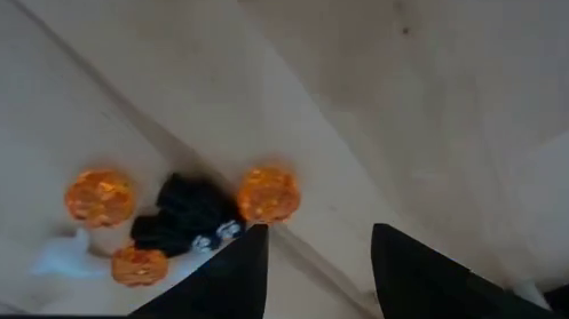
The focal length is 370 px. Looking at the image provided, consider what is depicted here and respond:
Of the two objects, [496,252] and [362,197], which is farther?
[496,252]

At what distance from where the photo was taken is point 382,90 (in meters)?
0.116

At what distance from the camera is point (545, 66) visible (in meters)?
0.113

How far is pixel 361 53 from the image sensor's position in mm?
108

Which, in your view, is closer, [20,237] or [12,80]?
[12,80]

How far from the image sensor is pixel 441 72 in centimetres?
11.3

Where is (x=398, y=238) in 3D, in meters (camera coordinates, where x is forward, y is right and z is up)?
(0.091, 0.028, -0.020)

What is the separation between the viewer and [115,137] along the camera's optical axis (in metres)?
0.122

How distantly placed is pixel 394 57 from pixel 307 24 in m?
0.028

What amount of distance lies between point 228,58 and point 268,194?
5.0 cm

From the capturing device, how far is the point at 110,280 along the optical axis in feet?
0.557

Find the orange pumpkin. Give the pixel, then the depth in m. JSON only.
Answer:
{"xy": [267, 194], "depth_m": 0.133}

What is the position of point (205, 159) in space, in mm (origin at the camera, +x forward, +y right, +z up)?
(129, -27, 0)

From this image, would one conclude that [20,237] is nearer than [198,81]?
No

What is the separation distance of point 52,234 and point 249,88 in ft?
0.345

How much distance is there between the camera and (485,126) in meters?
0.126

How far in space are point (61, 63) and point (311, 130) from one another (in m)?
0.077

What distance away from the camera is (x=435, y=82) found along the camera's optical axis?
0.115 meters
